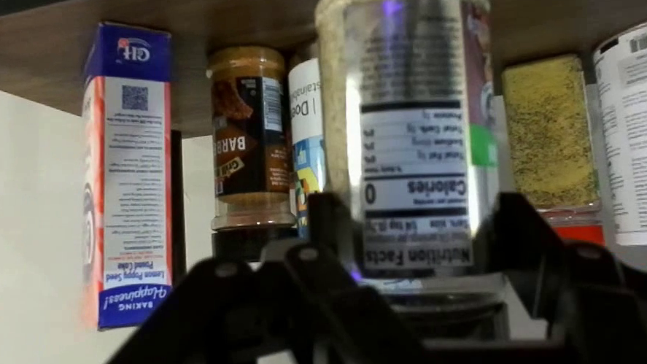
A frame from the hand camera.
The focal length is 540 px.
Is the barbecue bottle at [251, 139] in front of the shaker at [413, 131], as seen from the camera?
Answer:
No
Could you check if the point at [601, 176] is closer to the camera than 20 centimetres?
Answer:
No
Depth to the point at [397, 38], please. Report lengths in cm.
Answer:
14.7
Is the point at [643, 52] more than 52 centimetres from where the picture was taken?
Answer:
No
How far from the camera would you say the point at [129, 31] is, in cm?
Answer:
30.2
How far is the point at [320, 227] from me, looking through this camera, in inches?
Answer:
5.6
